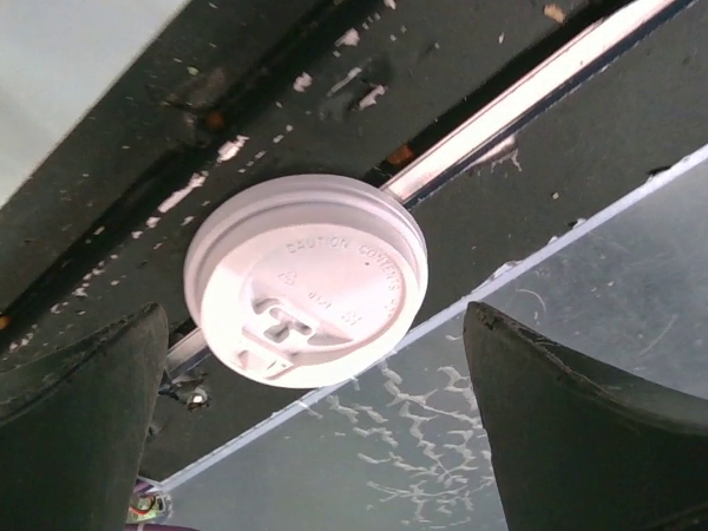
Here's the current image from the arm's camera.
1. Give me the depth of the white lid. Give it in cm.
17.3
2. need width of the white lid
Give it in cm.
8.8
